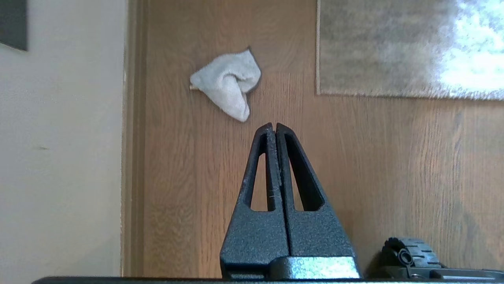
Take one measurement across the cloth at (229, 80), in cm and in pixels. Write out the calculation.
Actual size ≈ 15.5 cm
Edges: (214, 104), (251, 50)
Size in the image = sqrt((251 - 214)^2 + (104 - 50)^2) = 65 px
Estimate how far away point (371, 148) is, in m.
0.61
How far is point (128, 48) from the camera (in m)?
0.53
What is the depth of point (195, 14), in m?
0.60
